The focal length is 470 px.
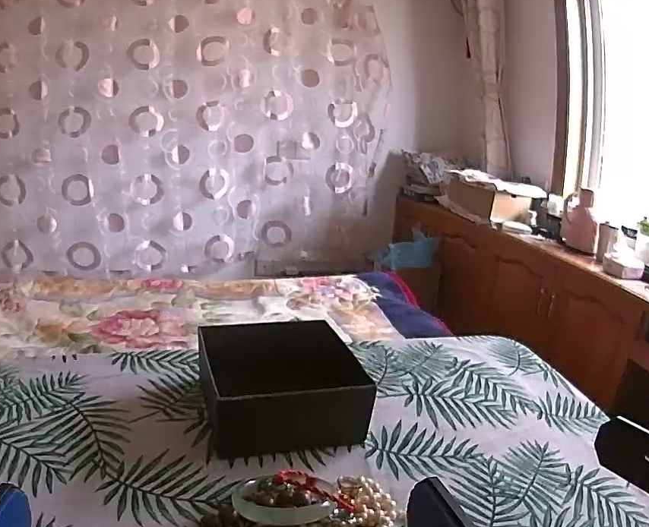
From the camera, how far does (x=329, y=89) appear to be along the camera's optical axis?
2208mm

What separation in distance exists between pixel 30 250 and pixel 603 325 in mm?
2348

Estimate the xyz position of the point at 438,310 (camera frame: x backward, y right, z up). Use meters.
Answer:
(-2.151, 0.541, -0.204)

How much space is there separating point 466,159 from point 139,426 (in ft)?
7.694

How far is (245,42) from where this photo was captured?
2.019 metres

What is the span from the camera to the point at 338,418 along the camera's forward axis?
351 millimetres

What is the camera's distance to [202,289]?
1476mm

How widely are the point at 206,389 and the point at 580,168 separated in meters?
2.138

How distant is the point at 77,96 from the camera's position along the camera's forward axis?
1803 millimetres

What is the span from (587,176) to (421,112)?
93.5 cm

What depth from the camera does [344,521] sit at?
0.849 ft

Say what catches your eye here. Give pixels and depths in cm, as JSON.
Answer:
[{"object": "floral quilt", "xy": [159, 308], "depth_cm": 131.0}]

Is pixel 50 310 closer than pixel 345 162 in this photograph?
Yes

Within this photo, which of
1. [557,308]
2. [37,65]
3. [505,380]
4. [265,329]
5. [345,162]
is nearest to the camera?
[265,329]

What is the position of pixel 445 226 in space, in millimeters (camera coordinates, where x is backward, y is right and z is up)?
(-2124, 564, 183)

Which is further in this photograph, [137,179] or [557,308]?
[137,179]

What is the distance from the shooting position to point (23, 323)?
1061 mm

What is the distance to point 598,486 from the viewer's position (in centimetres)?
33.7
